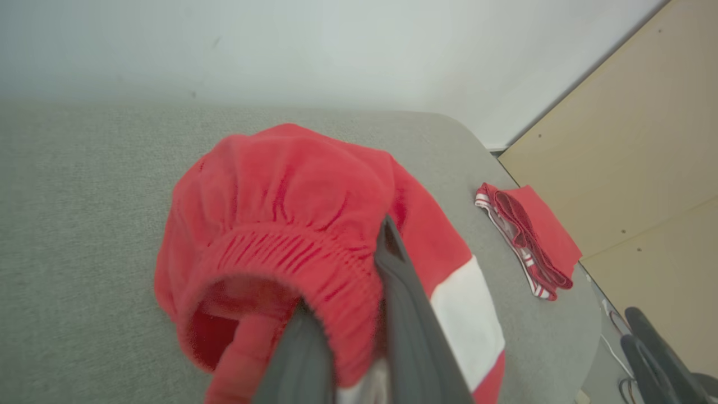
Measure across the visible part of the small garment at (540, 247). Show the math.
Actual size ~ 15.3 cm
Opposite edges: (504, 190), (566, 288)
Size in pixels = sqrt((566 - 504)**2 + (288 - 190)**2) = 116 px
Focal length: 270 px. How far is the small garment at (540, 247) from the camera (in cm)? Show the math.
Distance = focal length * actual size / size in pixels = 270 * 15.3 / 116 = 35.6 cm
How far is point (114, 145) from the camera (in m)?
0.216
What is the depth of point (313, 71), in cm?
50.3
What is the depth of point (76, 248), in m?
0.163
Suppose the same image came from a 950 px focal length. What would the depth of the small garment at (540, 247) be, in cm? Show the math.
Distance = focal length * actual size / size in pixels = 950 * 15.3 / 116 = 125.3 cm
